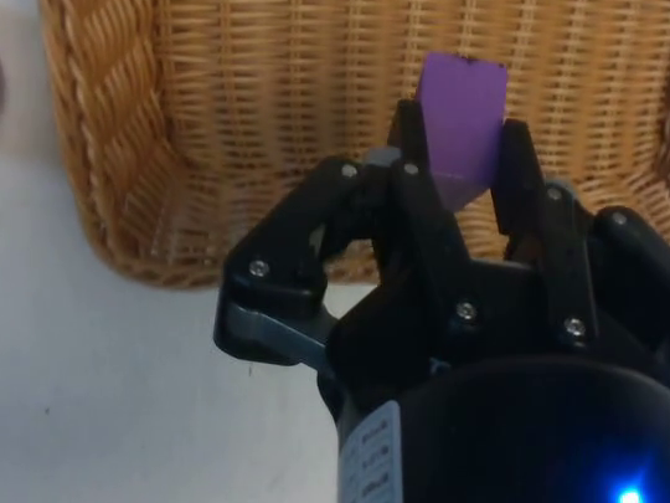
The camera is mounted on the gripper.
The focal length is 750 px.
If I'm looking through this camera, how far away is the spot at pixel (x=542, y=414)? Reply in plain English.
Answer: The spot at pixel (x=542, y=414) sits 112 millimeters from the camera.
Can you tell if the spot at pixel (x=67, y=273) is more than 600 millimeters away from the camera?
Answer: no
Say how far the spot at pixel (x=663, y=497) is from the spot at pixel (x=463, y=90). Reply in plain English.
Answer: Straight-line distance, the spot at pixel (x=663, y=497) to the spot at pixel (x=463, y=90): 146 millimeters.
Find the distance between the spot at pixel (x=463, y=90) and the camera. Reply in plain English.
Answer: Looking through the camera, the spot at pixel (x=463, y=90) is about 224 millimeters away.
